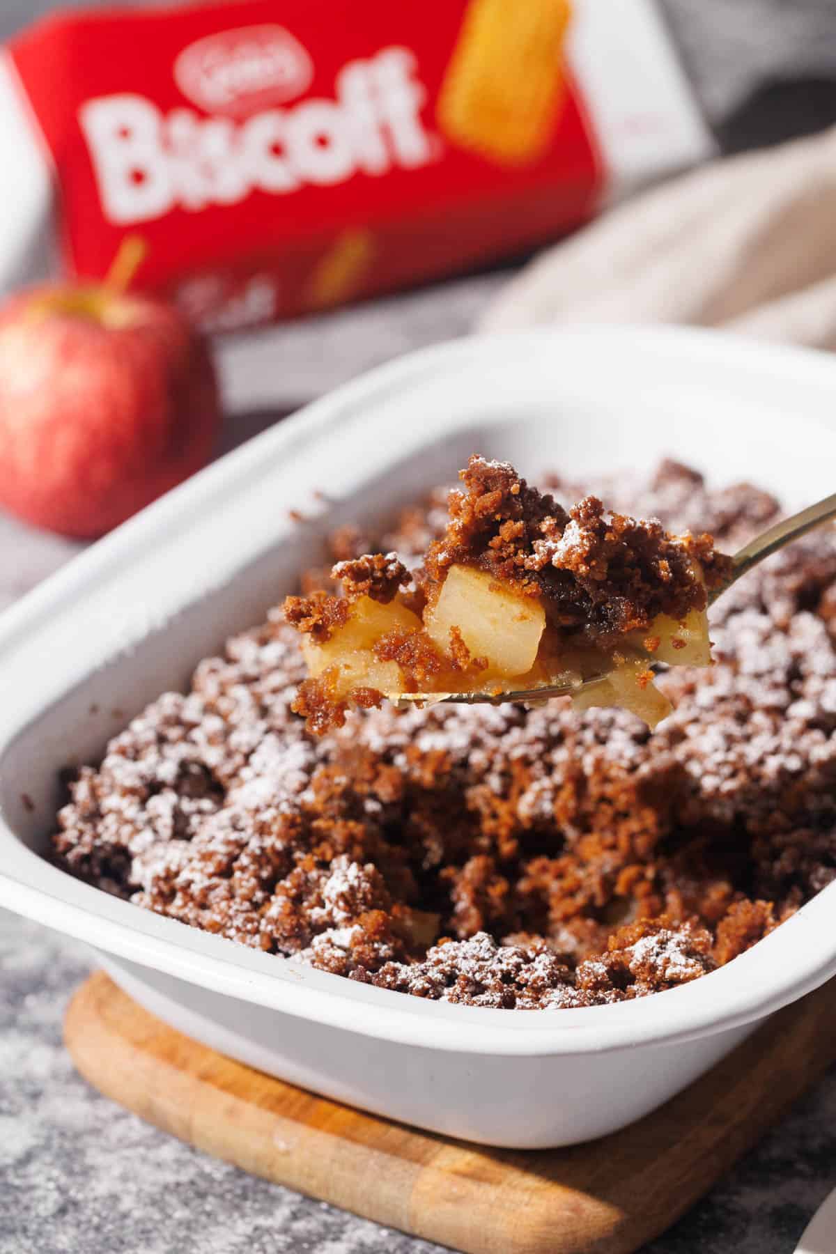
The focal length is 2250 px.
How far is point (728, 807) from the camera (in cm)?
41.9
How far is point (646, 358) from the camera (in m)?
0.508
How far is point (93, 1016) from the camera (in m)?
0.423
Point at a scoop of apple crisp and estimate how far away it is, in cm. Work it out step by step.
Pixel: (511, 607)
Edges: (304, 633), (724, 577)
Size in pixels = sqrt((724 - 304)**2 + (633 - 577)**2) = 424 px
Physical size ~ 7.2 cm
Distance from the camera = focal length * physical size / size in pixels = 2250 * 7.2 / 424 = 38.2 cm
